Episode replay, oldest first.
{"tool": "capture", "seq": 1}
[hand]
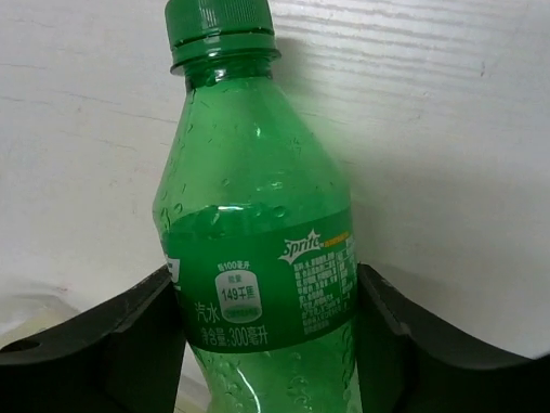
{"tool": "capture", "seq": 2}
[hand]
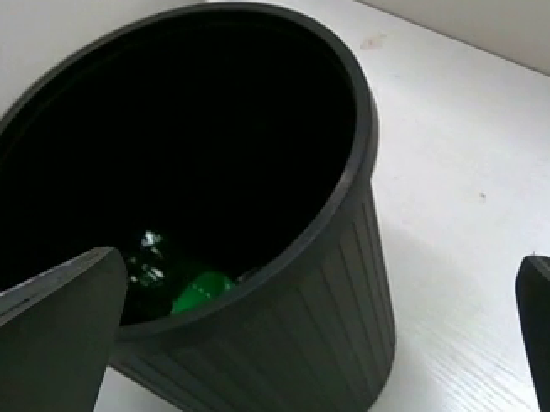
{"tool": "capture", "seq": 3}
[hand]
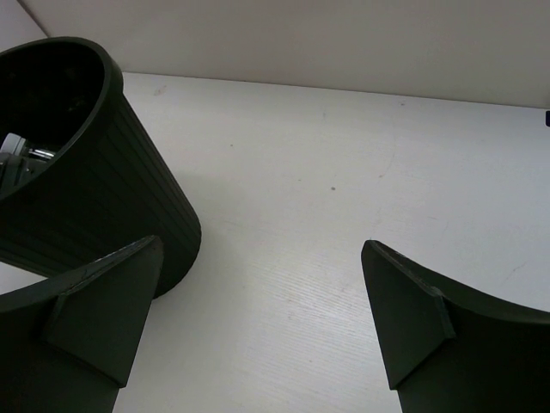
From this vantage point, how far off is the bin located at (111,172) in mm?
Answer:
300 millimeters.
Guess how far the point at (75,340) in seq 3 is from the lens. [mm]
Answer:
87 millimeters.
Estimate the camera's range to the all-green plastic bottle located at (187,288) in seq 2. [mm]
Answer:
521 millimeters.
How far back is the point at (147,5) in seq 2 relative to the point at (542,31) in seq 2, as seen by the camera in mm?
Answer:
281 millimeters.
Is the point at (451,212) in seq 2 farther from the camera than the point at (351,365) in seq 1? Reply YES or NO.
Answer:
YES.
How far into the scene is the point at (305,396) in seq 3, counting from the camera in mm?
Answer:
373 millimeters.
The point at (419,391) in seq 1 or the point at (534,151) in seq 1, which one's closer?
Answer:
The point at (419,391) in seq 1.
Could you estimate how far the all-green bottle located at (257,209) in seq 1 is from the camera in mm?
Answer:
103 millimeters.
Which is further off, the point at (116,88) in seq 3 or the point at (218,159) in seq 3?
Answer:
The point at (218,159) in seq 3.
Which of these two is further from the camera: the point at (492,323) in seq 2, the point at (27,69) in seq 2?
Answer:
The point at (27,69) in seq 2.
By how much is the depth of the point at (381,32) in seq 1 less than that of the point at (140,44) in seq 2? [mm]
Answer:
311 millimeters.
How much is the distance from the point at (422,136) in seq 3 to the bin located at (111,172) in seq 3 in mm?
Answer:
449 millimeters.
